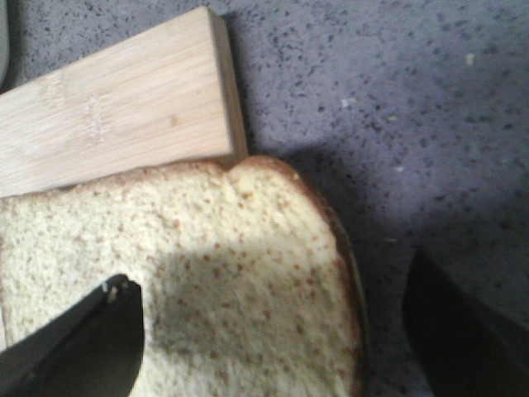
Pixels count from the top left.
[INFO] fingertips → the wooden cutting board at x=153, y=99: 97 mm
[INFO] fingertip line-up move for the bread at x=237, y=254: 11 mm left; 7 mm up
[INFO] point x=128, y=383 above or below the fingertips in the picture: below
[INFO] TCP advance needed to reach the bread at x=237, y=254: 14 mm
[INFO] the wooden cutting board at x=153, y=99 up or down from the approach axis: up
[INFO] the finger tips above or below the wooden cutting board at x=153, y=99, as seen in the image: below
